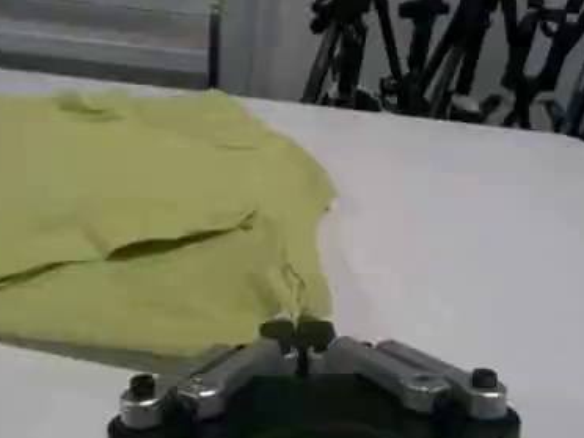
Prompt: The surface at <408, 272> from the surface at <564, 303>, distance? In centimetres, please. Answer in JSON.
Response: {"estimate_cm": 9.1}

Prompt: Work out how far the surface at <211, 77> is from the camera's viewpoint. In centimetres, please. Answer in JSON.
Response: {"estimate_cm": 90.9}

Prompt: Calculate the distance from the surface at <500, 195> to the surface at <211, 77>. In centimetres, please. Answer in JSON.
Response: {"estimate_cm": 61.9}

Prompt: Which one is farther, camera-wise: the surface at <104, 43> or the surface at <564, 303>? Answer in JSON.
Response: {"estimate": "surface at <104, 43>"}

